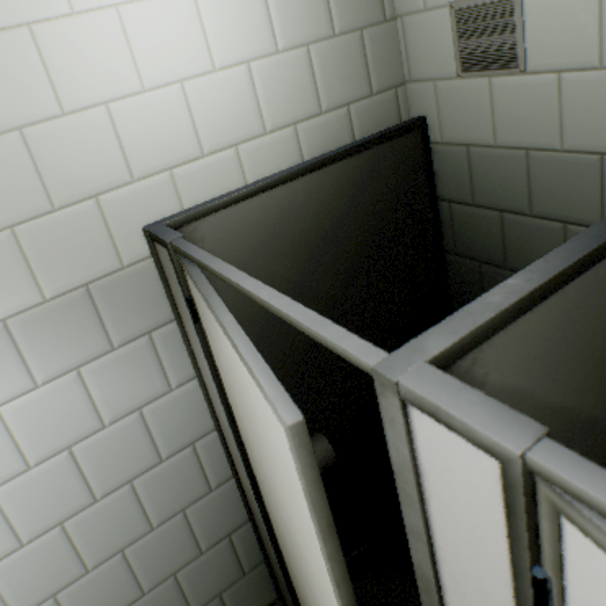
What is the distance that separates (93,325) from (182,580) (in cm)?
117

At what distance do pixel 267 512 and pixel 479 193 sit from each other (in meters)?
1.41

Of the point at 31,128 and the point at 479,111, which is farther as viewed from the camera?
the point at 479,111

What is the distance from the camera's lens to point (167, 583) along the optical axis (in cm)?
216

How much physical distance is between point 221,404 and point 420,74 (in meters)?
1.44

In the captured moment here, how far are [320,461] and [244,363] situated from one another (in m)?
1.26

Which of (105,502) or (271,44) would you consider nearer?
(271,44)

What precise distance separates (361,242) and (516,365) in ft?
4.05

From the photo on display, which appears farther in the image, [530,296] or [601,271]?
[601,271]

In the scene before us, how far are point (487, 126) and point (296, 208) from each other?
747 millimetres

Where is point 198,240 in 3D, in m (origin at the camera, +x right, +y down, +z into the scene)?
(-0.34, -0.21, 1.67)

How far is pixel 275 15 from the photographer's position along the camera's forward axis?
1.67 metres

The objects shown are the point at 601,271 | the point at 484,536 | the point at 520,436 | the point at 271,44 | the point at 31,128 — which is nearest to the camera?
the point at 520,436

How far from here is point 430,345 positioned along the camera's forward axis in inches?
30.0

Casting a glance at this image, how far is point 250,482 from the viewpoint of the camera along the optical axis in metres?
1.88

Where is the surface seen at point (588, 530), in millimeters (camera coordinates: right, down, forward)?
(271, 212, 543)

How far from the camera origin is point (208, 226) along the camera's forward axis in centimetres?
167

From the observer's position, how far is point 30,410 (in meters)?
1.65

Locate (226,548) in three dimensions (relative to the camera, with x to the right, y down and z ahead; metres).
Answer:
(-0.33, 1.00, 2.28)

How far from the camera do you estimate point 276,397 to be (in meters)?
0.78

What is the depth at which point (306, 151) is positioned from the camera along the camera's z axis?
1.90 metres

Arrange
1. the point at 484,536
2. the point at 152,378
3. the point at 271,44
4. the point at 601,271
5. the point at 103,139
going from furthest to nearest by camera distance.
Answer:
the point at 152,378, the point at 271,44, the point at 103,139, the point at 601,271, the point at 484,536

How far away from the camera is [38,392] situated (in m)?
1.64
